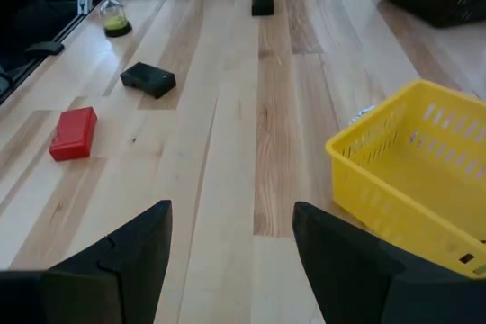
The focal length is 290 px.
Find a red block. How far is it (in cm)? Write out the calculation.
Pixel: (72, 140)
Endpoints: (56, 130), (92, 137)
Apparent size = sqrt((92 - 56)**2 + (137 - 130)**2) = 37 px
True size ~ 3.7 cm
Depth = focal length * true size / apparent size = 290 * 3.7 / 37 = 29.0 cm
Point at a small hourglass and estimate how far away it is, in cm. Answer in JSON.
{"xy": [116, 22], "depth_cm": 46.2}
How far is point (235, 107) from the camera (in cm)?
31.3
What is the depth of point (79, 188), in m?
0.258
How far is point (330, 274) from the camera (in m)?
0.080
